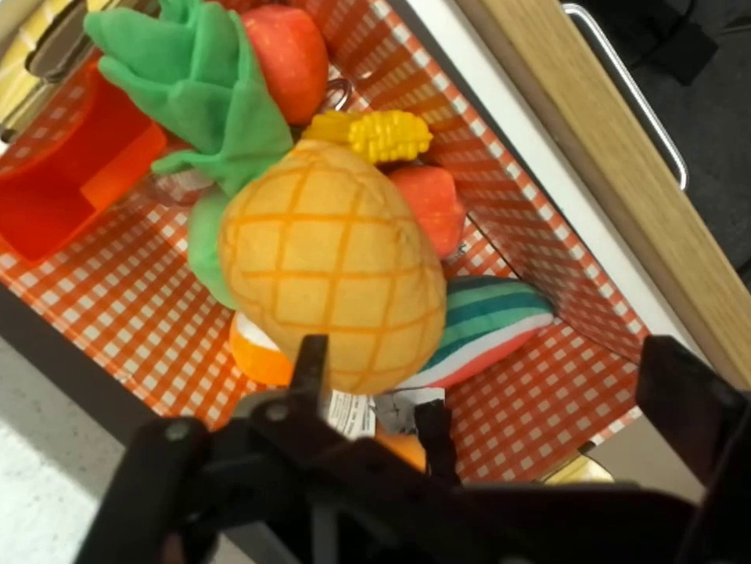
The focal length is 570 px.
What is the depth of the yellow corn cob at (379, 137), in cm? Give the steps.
Physical size ≈ 5.5 cm
Endpoints: (301, 138), (432, 137)
Apparent size = √((432 - 301)² + (138 - 137)²) = 131 px
Depth = focal length · physical size / apparent size = 570 · 5.5 / 131 = 23.9 cm
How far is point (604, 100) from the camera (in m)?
0.182
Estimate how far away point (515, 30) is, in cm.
17.5
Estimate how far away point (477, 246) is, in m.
0.322
